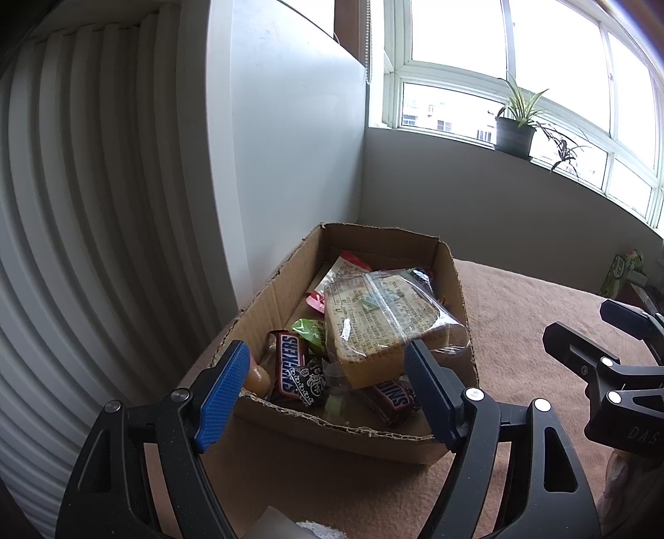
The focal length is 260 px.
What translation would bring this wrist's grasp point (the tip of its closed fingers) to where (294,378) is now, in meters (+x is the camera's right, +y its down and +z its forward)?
(-0.022, 0.034, 0.031)

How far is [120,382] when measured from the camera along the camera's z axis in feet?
0.801

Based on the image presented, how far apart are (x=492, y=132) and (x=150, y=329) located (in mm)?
1759

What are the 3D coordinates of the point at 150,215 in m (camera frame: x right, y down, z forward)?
(-0.222, -0.075, 0.257)

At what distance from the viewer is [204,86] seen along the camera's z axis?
0.491ft

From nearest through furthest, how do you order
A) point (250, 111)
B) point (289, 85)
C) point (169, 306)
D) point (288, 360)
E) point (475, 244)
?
point (288, 360), point (250, 111), point (289, 85), point (169, 306), point (475, 244)

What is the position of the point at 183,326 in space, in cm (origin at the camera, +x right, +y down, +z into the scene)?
(-22.9, 8.1, 35.5)

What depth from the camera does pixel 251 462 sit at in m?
0.140

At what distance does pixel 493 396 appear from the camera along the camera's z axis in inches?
7.10

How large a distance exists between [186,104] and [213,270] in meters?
0.177

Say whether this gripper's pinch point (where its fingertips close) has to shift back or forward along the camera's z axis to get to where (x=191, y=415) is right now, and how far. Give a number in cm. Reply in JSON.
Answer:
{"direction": "back", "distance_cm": 6.6}

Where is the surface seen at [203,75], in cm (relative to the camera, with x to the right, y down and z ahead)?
(-10.2, -16.5, 14.3)

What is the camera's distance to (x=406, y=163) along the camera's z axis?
72.4cm

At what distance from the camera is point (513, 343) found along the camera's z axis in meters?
0.237

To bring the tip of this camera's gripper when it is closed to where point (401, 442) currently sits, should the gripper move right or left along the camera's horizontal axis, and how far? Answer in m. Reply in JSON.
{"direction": "right", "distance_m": 0.039}

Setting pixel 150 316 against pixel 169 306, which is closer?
pixel 150 316

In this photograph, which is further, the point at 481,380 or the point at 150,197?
the point at 150,197

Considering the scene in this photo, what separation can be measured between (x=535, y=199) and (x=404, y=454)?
879 mm

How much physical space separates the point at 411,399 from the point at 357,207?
72.3 centimetres

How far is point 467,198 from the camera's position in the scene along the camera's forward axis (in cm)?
70.7

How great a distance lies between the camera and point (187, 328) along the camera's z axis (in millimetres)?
361

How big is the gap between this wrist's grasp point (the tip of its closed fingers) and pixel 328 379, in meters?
0.053

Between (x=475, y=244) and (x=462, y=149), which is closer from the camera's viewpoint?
(x=462, y=149)

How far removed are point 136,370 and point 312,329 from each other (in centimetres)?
28.2

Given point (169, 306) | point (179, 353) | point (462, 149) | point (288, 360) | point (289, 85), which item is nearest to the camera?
point (288, 360)

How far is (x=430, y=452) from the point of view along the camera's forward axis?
0.384 ft

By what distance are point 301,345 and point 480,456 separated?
6.84 inches
